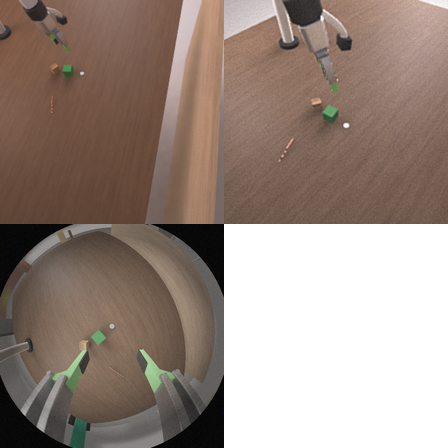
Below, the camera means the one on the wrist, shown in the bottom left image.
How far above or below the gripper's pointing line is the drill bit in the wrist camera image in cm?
Down: 18.5 cm
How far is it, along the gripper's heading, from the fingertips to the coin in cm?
About 19.0 cm
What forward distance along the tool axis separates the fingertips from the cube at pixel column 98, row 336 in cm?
About 14.7 cm
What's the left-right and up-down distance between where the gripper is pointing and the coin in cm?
Left: 0.2 cm, up: 0.0 cm
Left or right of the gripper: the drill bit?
Right
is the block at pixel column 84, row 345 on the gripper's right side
Nope
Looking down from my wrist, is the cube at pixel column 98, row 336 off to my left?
Yep
